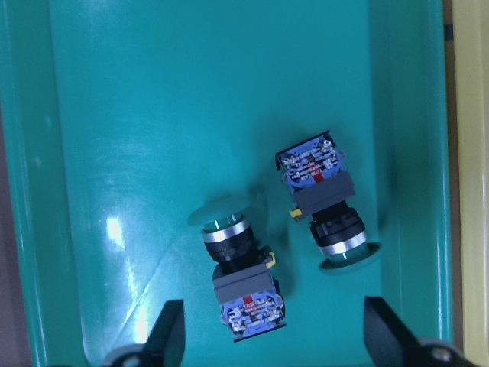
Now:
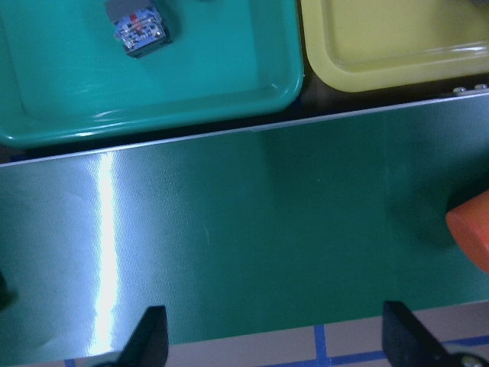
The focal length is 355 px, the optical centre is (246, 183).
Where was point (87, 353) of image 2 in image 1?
out of view
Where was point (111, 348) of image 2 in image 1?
out of view
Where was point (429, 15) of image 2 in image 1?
out of view
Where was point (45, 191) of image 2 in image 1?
out of view
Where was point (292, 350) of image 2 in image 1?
out of view
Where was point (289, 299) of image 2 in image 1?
out of view
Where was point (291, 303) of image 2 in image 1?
out of view
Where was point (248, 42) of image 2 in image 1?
hidden
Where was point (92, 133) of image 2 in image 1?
out of view
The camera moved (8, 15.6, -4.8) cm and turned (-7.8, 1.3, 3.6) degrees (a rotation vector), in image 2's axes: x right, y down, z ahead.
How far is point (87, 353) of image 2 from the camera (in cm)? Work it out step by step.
Same point in image 1: out of view, so can't triangulate
Depth ~ 26.6 cm
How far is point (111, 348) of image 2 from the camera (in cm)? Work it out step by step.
Same point in image 1: out of view, so can't triangulate
Depth ~ 26.5 cm
